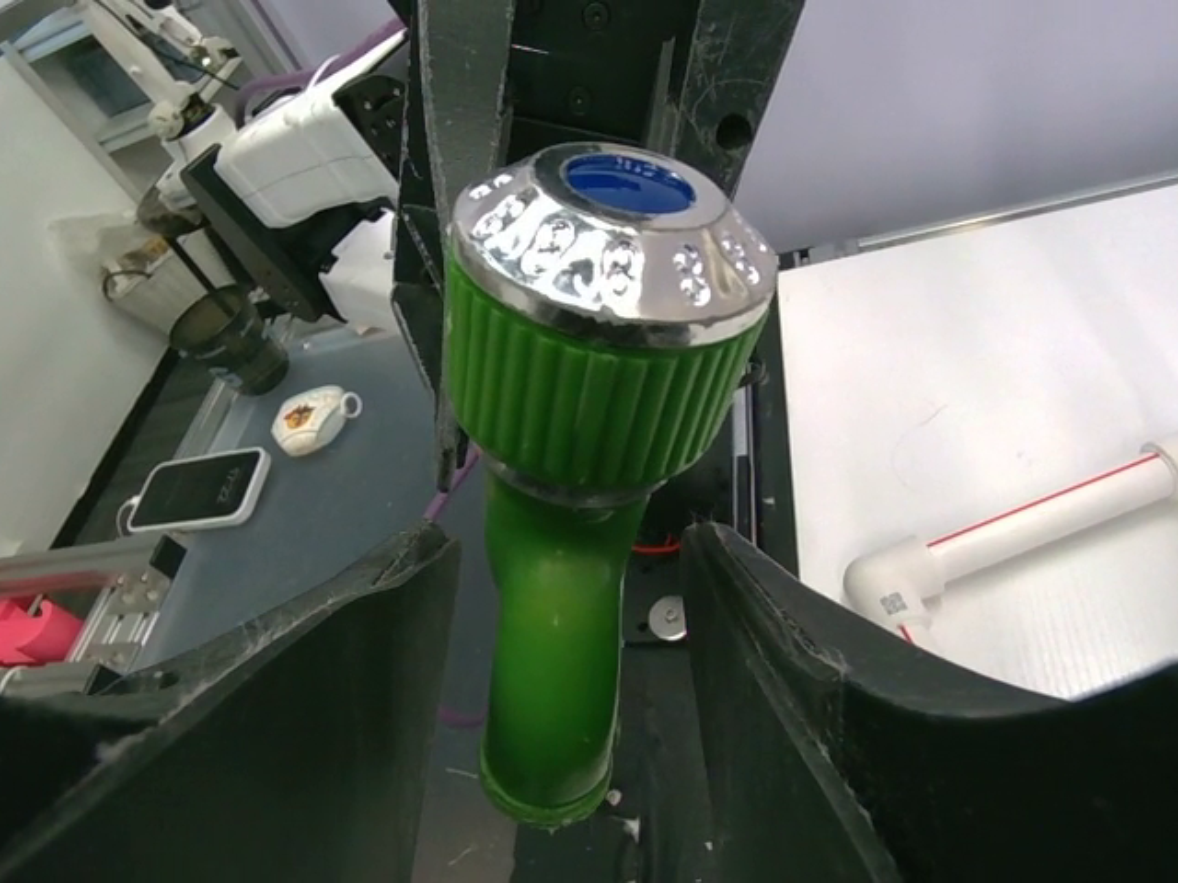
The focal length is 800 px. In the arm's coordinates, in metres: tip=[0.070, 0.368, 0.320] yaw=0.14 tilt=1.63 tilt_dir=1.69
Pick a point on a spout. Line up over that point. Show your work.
Spout: pixel (553, 644)
Going straight down, the gripper lands: below the image
Offset right in the image ≈ 0.007 m
Offset up in the image ≈ -0.035 m (measured in the arm's xy plane; from this camera angle, the point appears above the landing spot)
Image right, in the arm's axes = (cos(yaw), sin(yaw)) = (cos(0.14), sin(0.14)) = (0.990, 0.140)
Image up, in the arm's axes = (-sin(yaw), cos(yaw)) = (-0.140, 0.990)
Move = offset right × image right + offset up × image up = 0.007 × (0.990, 0.140) + (-0.035) × (-0.140, 0.990) = (0.012, -0.034) m
Target = tip + move = (0.070, 0.368) + (0.012, -0.034) = (0.082, 0.334) m
Length of the move = √(0.012² + (-0.034)²) = 0.036 m
Lined up before the move (within 0.02 m)? 0.036 ≥ 0.02, so no
